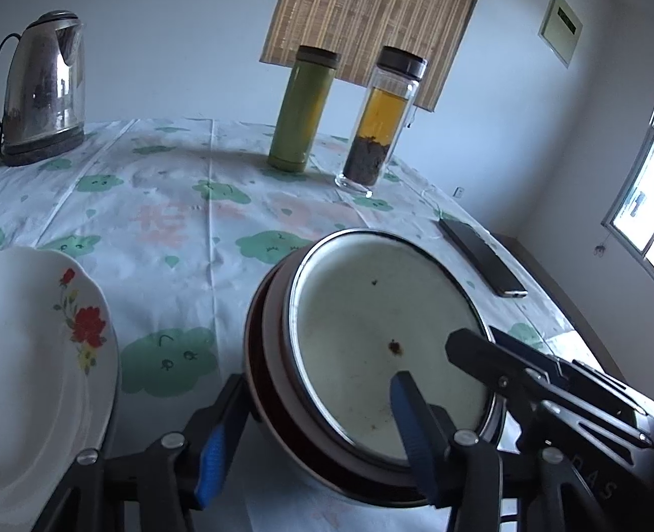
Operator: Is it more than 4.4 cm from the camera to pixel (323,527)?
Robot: Yes.
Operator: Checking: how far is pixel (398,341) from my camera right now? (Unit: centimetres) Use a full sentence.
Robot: The distance from the camera to pixel (398,341) is 15.9 cm.
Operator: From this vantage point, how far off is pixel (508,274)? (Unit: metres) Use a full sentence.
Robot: The range from the camera to pixel (508,274) is 0.383 m.
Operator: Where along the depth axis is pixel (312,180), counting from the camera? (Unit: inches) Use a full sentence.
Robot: The range from the camera to pixel (312,180) is 16.7 in.
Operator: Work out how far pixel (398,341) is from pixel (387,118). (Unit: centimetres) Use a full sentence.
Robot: A straight line from pixel (398,341) to pixel (387,118) would be 32.9 cm long.
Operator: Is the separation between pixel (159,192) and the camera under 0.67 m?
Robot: Yes.
